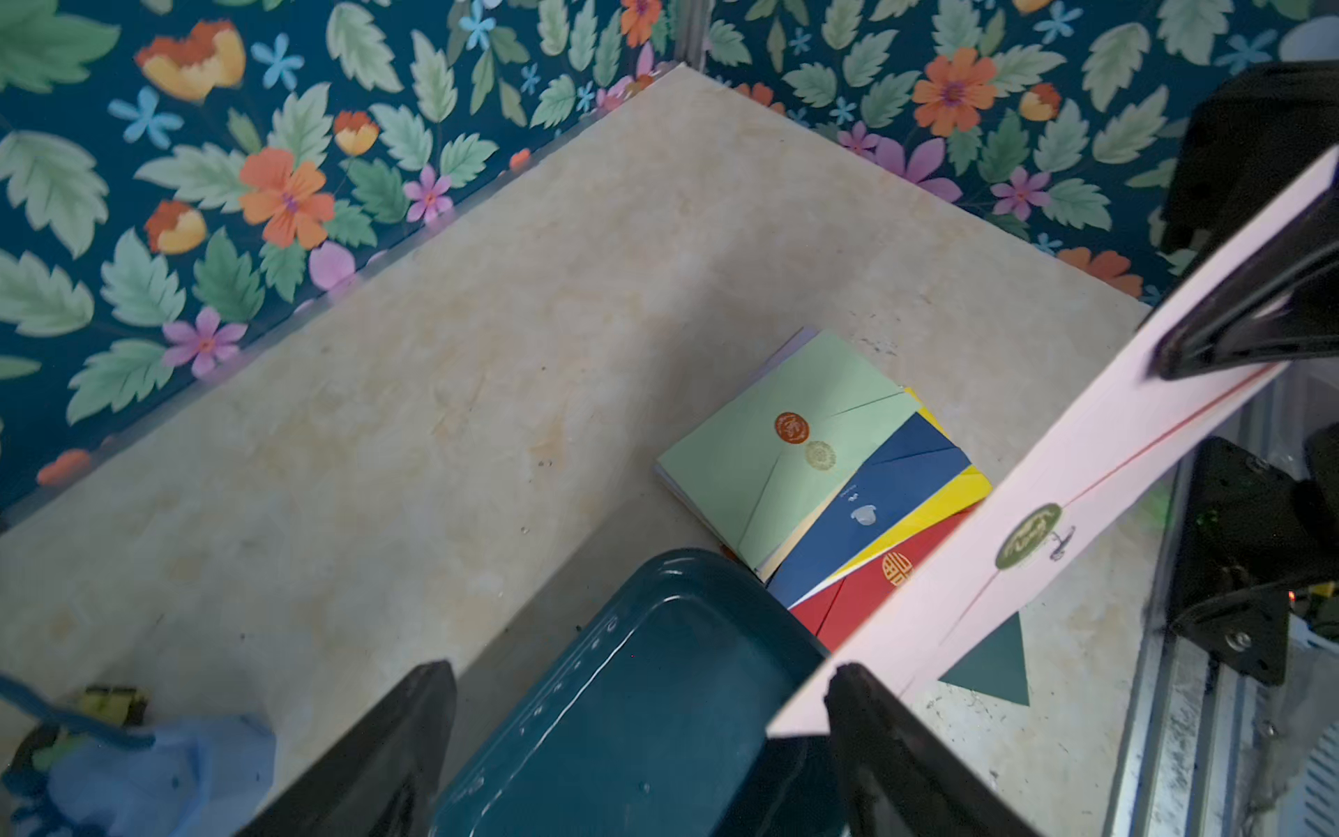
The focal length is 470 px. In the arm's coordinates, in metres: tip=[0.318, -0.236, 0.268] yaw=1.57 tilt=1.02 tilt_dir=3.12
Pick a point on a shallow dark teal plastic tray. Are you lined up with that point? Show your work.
Shallow dark teal plastic tray: at (652, 725)
Where the gripper would land, going straight down: (633, 714)
Error right in the image ≈ 0.012 m
Error up in the image ≈ -0.006 m
Image right, in the arm's axes = (cos(yaw), sin(yaw)) = (cos(1.57), sin(1.57)) = (0.001, 1.000)
Image up, in the arm's axes = (-sin(yaw), cos(yaw)) = (-1.000, 0.001)
Move = error right × image right + error up × image up = 0.012 × (0.001, 1.000) + (-0.006) × (-1.000, 0.001) = (0.006, 0.012) m
Goal = tip + move = (0.318, -0.236) + (0.006, 0.012) = (0.324, -0.224) m
Length of the move = √(0.006² + 0.012²) = 0.013 m
Lined up (within 0.02 m)? 0.013 < 0.02, so yes
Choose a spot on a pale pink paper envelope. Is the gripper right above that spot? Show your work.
Pale pink paper envelope: at (1052, 508)
Where the gripper would land, going straight down: (633, 714)
Error right in the image ≈ 0.145 m
Error up in the image ≈ 0.055 m
Image right, in the arm's axes = (cos(yaw), sin(yaw)) = (cos(1.57), sin(1.57)) = (0.001, 1.000)
Image up, in the arm's axes = (-sin(yaw), cos(yaw)) = (-1.000, 0.001)
Move = error right × image right + error up × image up = 0.145 × (0.001, 1.000) + 0.055 × (-1.000, 0.001) = (-0.055, 0.145) m
Goal = tip + move = (0.318, -0.236) + (-0.055, 0.145) = (0.263, -0.091) m
Length of the move = √((-0.055)² + 0.145²) = 0.155 m
Lined up (within 0.02 m)? 0.155 ≥ 0.02, so no
